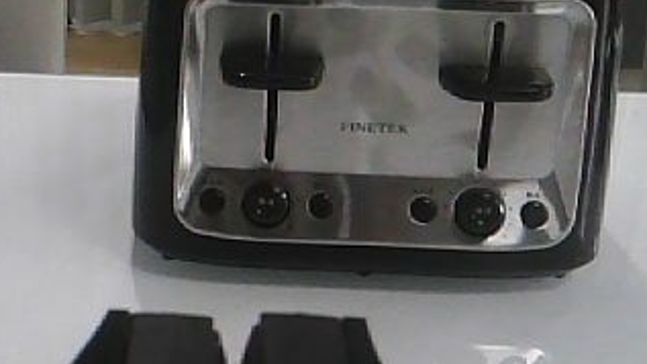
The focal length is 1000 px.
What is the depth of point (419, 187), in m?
0.545
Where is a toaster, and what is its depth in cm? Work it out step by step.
Position in the image: (378, 93)
Endpoints: (140, 80), (613, 105)
Apparent size = √((613 − 140)² + (105 − 80)²) = 474 px
Physical size ≈ 25.1 cm
Depth = focal length × physical size / apparent size = 1000 × 25.1 / 474 = 53.0 cm
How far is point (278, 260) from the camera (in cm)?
55.4
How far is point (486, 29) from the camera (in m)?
0.517
